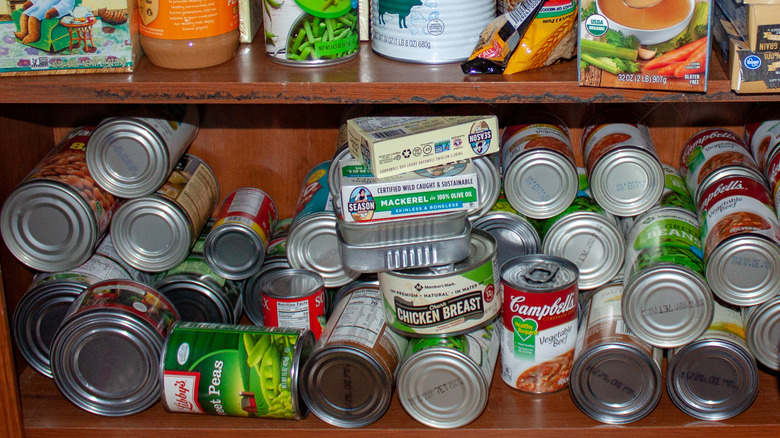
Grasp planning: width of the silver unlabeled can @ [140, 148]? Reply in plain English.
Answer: The real-world width of the silver unlabeled can @ [140, 148] is close to 65 mm.
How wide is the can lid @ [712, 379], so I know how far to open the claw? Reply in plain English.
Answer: The estimated width of the can lid @ [712, 379] is 71 mm.
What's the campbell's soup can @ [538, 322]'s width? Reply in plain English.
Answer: The campbell's soup can @ [538, 322] is roughly 59 mm across.
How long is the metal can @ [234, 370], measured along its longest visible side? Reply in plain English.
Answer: Physically, the metal can @ [234, 370] is about 108 mm in length.
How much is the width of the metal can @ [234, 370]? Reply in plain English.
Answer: The estimated width of the metal can @ [234, 370] is 70 mm.
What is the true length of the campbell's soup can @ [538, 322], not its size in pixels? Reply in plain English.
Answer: The longest side of the campbell's soup can @ [538, 322] is approximately 107 mm.
